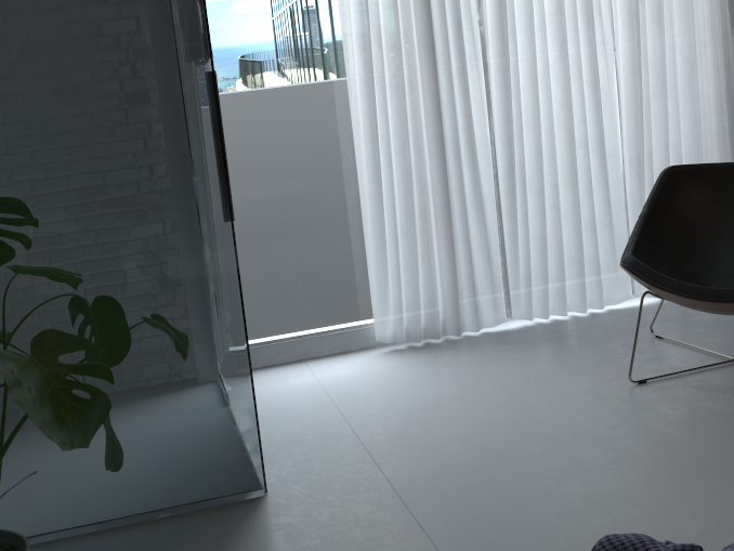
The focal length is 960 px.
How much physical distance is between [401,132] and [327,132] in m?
0.32

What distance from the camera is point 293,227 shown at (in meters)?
4.08

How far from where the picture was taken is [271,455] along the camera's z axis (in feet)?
10.6

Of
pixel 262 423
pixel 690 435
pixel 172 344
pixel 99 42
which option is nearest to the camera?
pixel 99 42

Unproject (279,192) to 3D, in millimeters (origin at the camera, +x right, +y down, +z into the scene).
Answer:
(-371, -354, 4038)

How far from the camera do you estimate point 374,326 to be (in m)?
4.21

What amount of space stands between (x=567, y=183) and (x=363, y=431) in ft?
5.22

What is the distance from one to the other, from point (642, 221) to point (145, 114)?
6.70 ft

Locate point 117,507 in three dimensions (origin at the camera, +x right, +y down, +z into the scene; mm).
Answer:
(-724, 667, 2823)

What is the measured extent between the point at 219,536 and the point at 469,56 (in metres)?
2.27

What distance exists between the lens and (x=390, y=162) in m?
3.99

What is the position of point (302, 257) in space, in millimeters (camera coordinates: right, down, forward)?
(-278, -81, 4123)

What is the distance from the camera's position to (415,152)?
4.05 meters

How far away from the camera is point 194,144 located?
8.77 feet

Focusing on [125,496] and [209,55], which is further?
[125,496]

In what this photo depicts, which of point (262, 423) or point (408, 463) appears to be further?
point (262, 423)

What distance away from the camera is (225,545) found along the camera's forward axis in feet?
8.74

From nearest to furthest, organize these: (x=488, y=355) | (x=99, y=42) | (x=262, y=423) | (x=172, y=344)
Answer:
(x=99, y=42)
(x=172, y=344)
(x=262, y=423)
(x=488, y=355)

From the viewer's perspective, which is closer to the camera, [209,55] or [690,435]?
[209,55]

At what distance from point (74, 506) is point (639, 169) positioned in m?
2.79

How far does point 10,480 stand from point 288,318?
1.62 m

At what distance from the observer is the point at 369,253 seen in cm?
407

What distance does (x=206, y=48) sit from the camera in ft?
8.62
